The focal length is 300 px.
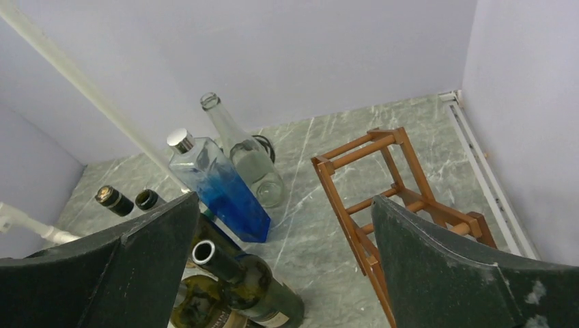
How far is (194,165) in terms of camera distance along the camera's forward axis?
1.410 feet

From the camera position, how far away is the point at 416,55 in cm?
67.4

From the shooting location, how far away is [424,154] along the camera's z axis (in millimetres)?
651

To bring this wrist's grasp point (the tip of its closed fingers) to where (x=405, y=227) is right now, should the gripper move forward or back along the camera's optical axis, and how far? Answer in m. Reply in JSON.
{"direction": "back", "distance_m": 0.047}

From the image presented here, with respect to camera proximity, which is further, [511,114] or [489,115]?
[489,115]

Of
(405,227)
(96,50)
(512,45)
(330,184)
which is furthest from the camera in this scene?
(96,50)

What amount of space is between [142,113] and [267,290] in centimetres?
67.0

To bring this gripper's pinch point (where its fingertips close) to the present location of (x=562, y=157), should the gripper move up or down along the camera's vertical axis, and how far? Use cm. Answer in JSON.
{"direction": "up", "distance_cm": 2.6}

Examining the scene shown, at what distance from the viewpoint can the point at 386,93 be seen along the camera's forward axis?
0.761 meters

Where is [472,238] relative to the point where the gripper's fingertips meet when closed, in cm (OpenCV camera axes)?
(20.3, 6.5, 17.7)

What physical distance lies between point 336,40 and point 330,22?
0.045 meters

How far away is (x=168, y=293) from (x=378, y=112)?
72.4 cm

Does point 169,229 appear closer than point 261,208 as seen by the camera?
Yes

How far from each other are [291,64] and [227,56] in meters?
0.150

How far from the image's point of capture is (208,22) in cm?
63.2

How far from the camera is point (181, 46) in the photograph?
0.675 metres

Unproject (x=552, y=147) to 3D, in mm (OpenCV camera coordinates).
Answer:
(378, -22, 429)

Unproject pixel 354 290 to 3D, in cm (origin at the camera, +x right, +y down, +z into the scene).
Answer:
(10.5, 22.7, 52.5)

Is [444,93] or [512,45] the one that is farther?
[444,93]

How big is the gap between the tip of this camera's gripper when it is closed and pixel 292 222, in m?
0.503

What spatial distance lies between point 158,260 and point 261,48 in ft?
2.106

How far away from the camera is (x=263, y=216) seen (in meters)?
0.621

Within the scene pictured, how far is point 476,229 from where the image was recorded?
0.315m

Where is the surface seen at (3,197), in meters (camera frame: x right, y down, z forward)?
(-0.764, 0.092, 0.770)

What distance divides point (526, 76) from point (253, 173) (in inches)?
19.66

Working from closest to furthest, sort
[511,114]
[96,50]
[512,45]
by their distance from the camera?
1. [512,45]
2. [511,114]
3. [96,50]

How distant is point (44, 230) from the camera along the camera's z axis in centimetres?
75.5
